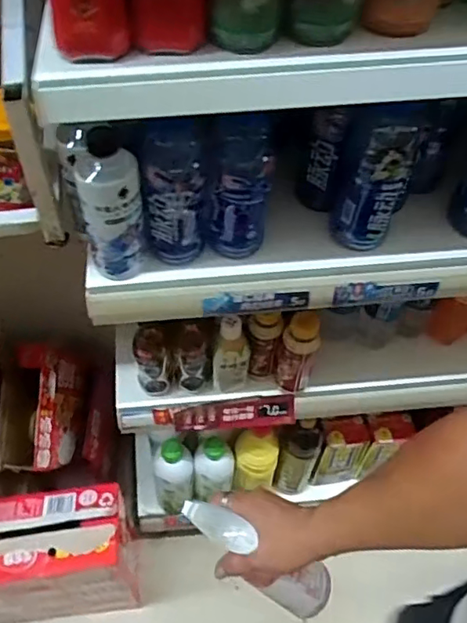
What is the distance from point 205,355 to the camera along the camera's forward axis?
827 mm

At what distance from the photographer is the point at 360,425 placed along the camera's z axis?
1.129m

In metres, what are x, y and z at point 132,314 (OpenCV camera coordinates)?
(-0.123, 0.003, 0.645)

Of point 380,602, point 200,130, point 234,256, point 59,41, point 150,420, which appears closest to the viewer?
point 59,41

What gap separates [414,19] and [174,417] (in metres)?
0.647

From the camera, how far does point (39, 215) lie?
0.548 metres

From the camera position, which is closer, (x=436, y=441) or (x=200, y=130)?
(x=436, y=441)

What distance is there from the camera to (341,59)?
0.435m

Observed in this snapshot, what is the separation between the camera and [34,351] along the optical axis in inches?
36.08

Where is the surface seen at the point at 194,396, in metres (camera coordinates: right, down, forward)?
(-0.066, 0.136, 0.899)

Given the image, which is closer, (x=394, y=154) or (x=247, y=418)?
(x=394, y=154)

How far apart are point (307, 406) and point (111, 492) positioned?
1.184ft

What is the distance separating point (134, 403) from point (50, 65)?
592mm

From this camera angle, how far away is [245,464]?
107.6 centimetres

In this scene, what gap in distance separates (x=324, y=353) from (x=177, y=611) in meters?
0.662

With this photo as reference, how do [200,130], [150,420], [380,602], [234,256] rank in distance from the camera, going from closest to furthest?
[200,130], [234,256], [150,420], [380,602]

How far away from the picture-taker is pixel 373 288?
0.670 meters

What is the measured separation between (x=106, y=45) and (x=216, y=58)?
0.090 metres

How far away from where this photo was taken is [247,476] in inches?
43.32

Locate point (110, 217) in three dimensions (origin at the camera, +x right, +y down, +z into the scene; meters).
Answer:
(-0.129, -0.099, 0.545)

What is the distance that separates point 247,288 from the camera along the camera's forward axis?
64.4cm

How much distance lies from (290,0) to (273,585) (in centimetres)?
59.0
